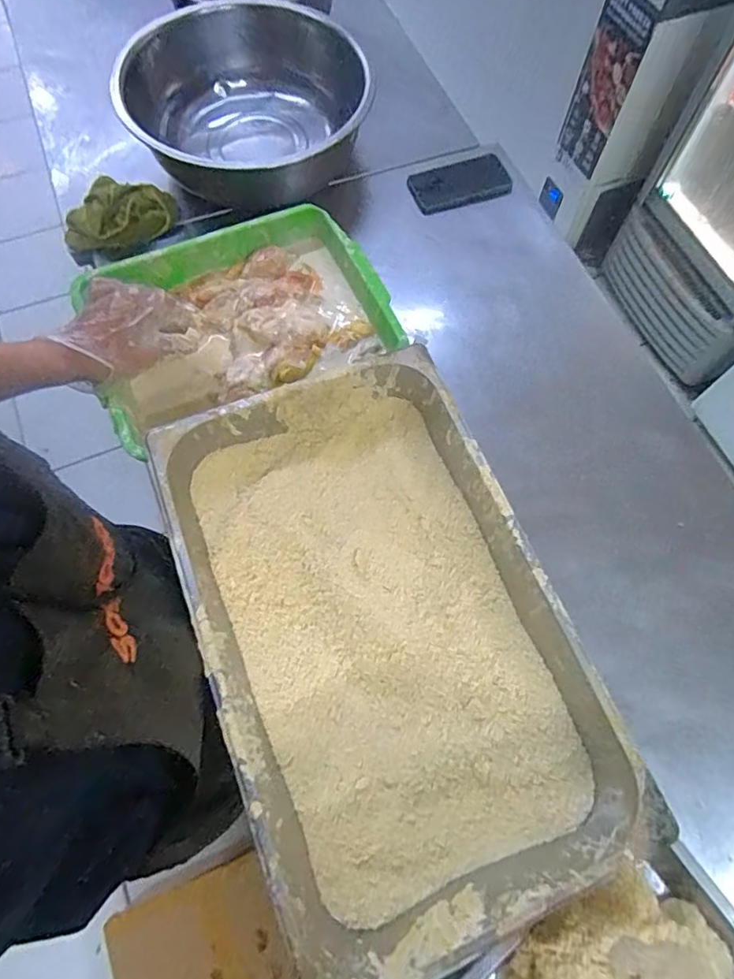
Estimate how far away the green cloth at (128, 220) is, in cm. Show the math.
Opposite edges: (66, 215), (179, 215)
True span: about 17.0 cm
Apparent span = 179 - 66 = 113 px
Focal length: about 560 px
Distance from the camera = focal length * true span / apparent span = 560 * 17.0 / 113 = 84.2 cm
